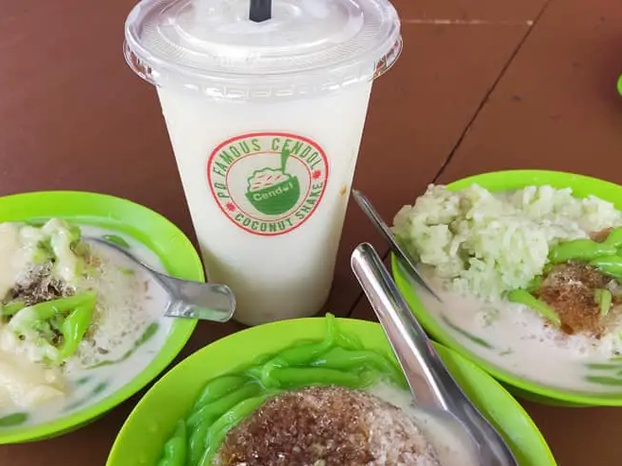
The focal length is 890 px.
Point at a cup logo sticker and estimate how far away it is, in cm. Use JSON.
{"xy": [267, 181], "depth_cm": 30.9}
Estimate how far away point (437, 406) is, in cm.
31.1
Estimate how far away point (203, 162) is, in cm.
30.7
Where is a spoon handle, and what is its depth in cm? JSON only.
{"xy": [406, 336], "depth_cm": 31.6}
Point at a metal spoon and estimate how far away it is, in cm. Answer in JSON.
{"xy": [450, 407], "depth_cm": 30.7}
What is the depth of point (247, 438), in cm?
30.4
